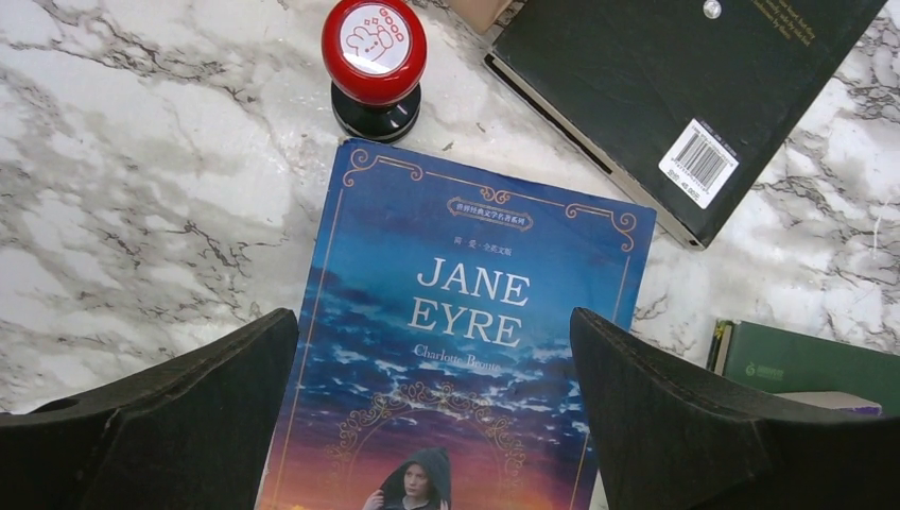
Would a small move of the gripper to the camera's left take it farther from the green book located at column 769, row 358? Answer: yes
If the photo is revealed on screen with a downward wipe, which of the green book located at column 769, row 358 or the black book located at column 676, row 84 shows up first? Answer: the black book
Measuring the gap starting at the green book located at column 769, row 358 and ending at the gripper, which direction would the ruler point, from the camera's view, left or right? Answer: left
